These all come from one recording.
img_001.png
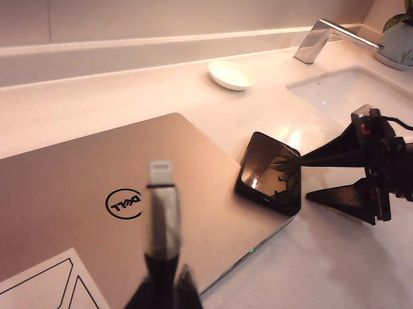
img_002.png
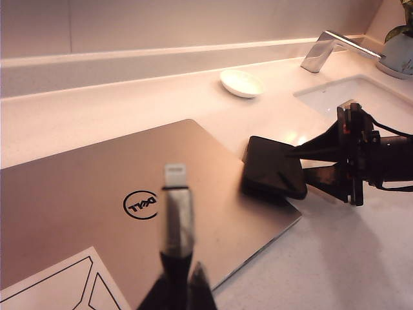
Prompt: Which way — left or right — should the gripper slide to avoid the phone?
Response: left

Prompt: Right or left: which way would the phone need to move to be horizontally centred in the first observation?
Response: left

